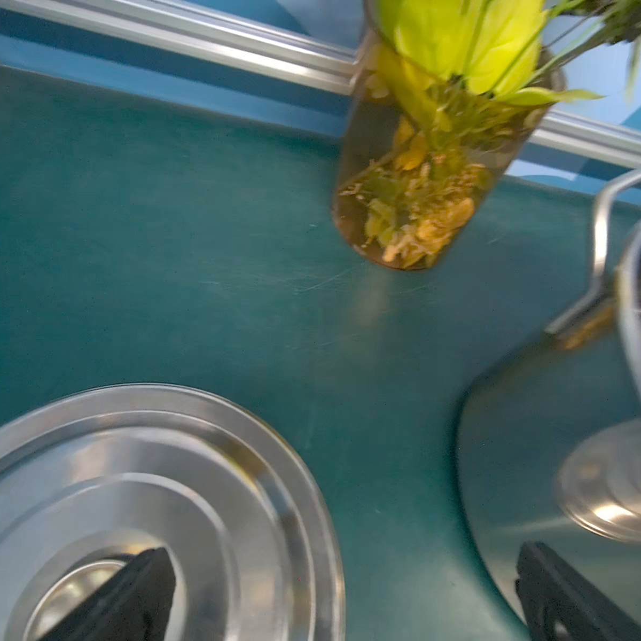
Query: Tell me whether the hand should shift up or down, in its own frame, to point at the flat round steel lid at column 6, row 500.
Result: down
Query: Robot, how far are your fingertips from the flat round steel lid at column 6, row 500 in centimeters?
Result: 21.9
